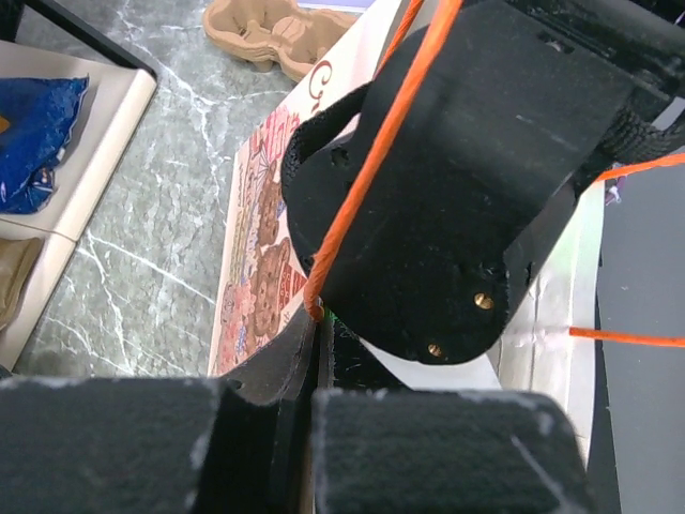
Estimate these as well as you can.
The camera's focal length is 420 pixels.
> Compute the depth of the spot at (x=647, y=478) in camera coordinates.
~38.4 cm
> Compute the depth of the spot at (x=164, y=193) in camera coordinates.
~49.2 cm
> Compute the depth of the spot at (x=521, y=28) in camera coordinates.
~8.3 cm
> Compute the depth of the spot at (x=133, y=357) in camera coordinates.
~42.9 cm
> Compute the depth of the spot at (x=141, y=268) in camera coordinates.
~46.1 cm
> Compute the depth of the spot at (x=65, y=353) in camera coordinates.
~43.0 cm
